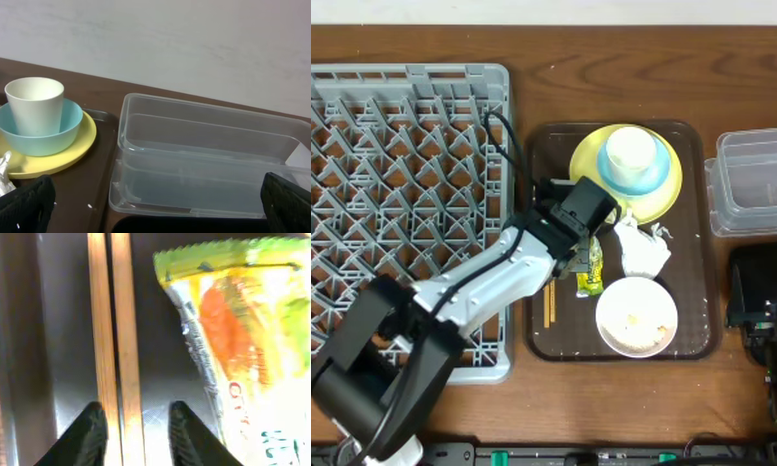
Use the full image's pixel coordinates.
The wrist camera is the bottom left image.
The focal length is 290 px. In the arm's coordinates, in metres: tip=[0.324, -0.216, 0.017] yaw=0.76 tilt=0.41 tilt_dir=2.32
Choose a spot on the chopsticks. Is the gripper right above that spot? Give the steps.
Chopsticks: pixel (126, 304)
Spot straight below the gripper: (130, 397)
Gap right in the picture ≈ -0.002 m
Gap up in the picture ≈ 0.036 m
Picture right, in the arm's axes = (cos(yaw), sin(yaw)) = (cos(0.76), sin(0.76)) = (0.725, 0.689)
Picture up, in the arm's axes = (-sin(yaw), cos(yaw)) = (-0.689, 0.725)
Move = gap right · picture right + gap up · picture up = -0.002 · (0.725, 0.689) + 0.036 · (-0.689, 0.725) = (-0.026, 0.025) m
Goal = tip + move = (0.324, -0.216) + (-0.026, 0.025) = (0.298, -0.191) m
Distance to move = √((-0.026)² + 0.025²) = 0.036 m
Lined up (within 0.02 m)? 0.036 ≥ 0.02, so no
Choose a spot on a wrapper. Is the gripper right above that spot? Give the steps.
Wrapper: pixel (250, 339)
Spot straight below the gripper: (130, 397)
Gap right in the picture ≈ 0.043 m
Gap up in the picture ≈ 0.024 m
Picture right, in the arm's axes = (cos(yaw), sin(yaw)) = (cos(0.76), sin(0.76)) = (0.725, 0.689)
Picture up, in the arm's axes = (-sin(yaw), cos(yaw)) = (-0.689, 0.725)
Move = gap right · picture right + gap up · picture up = 0.043 · (0.725, 0.689) + 0.024 · (-0.689, 0.725) = (0.015, 0.047) m
Goal = tip + move = (0.324, -0.216) + (0.015, 0.047) = (0.339, -0.169) m
Distance to move = √(0.015² + 0.047²) = 0.049 m
Lined up (within 0.02 m)? 0.049 ≥ 0.02, so no
